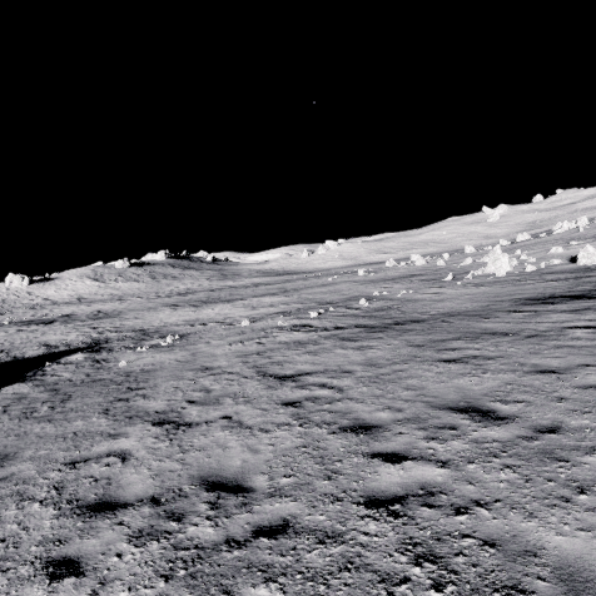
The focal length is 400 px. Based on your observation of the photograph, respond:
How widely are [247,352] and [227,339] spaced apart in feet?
12.9

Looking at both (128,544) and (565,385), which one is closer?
(128,544)

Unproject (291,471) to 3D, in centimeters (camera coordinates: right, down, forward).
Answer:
(-9, 249, 567)

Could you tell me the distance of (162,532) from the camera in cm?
479

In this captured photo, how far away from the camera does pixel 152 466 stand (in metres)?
6.67

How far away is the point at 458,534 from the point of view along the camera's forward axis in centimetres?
386

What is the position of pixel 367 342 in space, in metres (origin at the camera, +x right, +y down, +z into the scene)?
(2.33, 1.51, 13.17)

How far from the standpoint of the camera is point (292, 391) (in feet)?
30.7

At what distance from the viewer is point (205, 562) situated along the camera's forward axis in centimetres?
413

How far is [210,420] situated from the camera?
27.6 feet

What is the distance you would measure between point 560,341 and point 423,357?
11.1 ft

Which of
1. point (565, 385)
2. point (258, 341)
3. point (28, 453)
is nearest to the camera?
point (565, 385)

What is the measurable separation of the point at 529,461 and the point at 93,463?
7014 mm

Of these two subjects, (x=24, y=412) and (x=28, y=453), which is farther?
(x=24, y=412)

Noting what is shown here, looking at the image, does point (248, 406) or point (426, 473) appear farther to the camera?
point (248, 406)

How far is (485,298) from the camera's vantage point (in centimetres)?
1821

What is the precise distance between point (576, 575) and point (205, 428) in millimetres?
6326

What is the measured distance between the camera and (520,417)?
6073mm

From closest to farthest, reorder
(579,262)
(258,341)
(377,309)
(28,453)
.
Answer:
(28,453), (258,341), (377,309), (579,262)

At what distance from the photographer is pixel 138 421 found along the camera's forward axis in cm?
921

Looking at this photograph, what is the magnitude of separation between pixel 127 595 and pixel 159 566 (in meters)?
0.38

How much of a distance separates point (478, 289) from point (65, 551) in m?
21.2

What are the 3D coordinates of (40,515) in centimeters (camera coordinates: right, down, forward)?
(-362, 308, 574)
